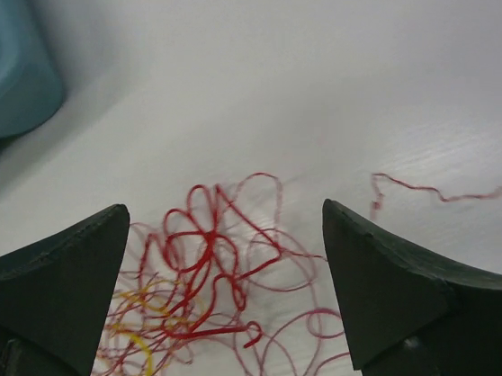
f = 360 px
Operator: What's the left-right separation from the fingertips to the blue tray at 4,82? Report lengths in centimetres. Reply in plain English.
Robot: Seen from the wrist camera, the blue tray at 4,82 is offset from the fingertips by 17.0 cm to the left.
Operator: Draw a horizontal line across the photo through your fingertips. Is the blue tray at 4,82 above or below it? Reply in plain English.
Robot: The blue tray at 4,82 appears above the fingertips in the photo.
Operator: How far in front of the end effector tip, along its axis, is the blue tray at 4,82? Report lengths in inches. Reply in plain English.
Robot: Only counting the approach direction, the blue tray at 4,82 is forward of the fingertip plane by 5.5 in.
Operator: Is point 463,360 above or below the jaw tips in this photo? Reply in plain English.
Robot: Point 463,360 appears below the jaw tips in the photo.
